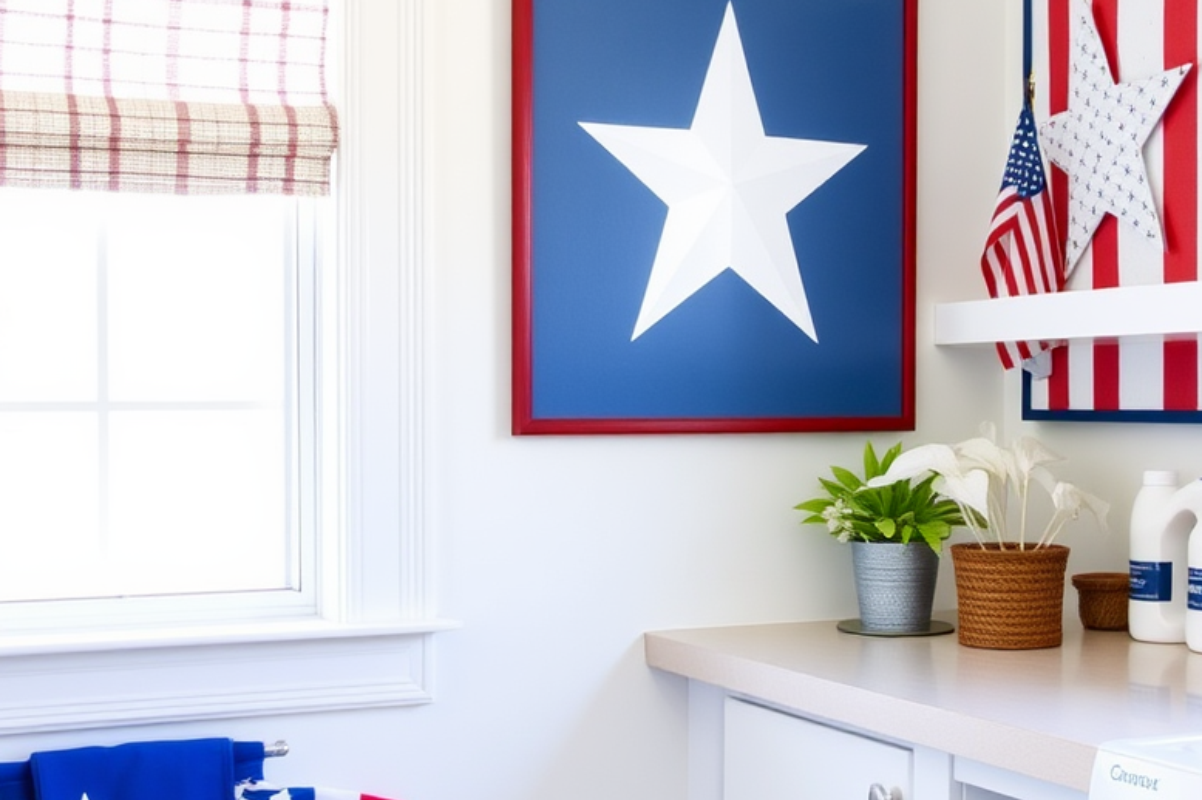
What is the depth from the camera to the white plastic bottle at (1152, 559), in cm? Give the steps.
Edges: (1157, 470), (1157, 642)
Actual size parallel to the image plane ≈ 23.9 cm
Apparent size = 642 - 470 = 172 px
Focal length ≈ 1910 px
Distance from the camera = focal length · actual size / apparent size = 1910 · 23.9 / 172 = 265.4 cm
